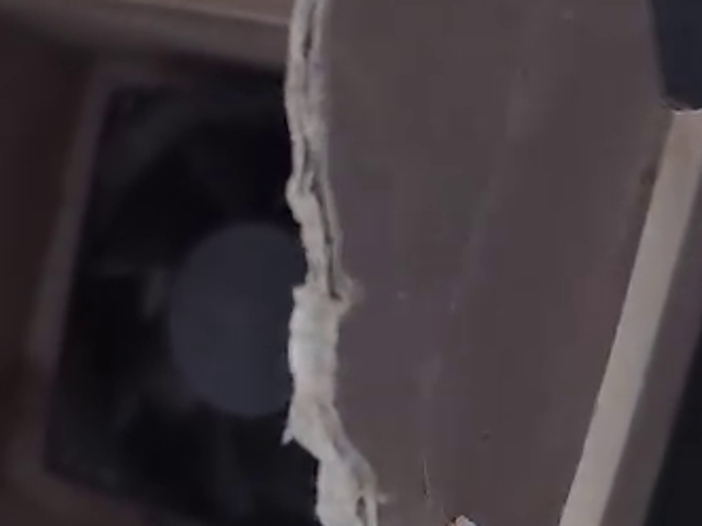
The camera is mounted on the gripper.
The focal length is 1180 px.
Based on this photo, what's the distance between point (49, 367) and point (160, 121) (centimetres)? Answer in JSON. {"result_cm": 7.9}
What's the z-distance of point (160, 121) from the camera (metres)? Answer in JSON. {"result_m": 0.266}
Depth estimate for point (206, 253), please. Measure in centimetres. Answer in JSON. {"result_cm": 26.0}
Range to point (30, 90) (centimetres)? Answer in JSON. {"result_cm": 28.0}
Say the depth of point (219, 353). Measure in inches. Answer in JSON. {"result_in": 10.1}
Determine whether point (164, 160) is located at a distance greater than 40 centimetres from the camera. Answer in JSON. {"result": false}
